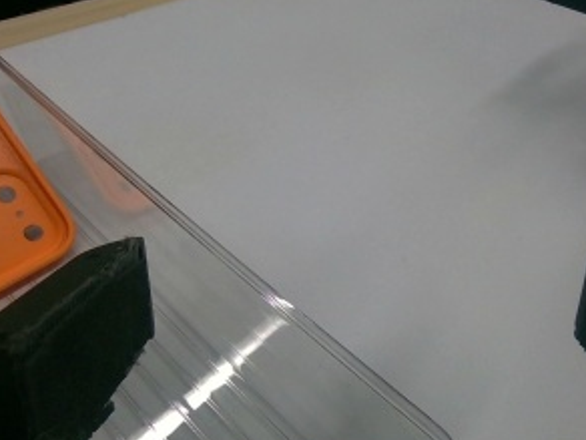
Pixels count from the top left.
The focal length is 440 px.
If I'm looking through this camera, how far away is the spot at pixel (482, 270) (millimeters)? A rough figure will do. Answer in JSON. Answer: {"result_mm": 224}
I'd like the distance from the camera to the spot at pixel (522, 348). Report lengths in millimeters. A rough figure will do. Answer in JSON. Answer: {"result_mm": 194}
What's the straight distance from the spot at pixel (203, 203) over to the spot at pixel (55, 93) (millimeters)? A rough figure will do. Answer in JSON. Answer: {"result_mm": 149}
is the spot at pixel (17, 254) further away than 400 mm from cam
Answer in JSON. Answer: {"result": false}
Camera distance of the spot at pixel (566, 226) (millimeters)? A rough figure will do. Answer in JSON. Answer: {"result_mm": 251}
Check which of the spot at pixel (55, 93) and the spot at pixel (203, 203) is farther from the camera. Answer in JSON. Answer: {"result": "spot at pixel (55, 93)"}
